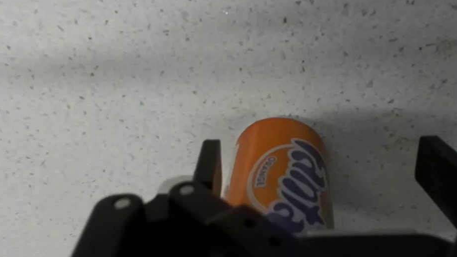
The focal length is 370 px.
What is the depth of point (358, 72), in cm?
19.0
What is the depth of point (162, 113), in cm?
22.0
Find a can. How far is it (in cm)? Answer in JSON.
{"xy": [278, 180], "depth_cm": 16.3}
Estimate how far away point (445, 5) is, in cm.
16.7
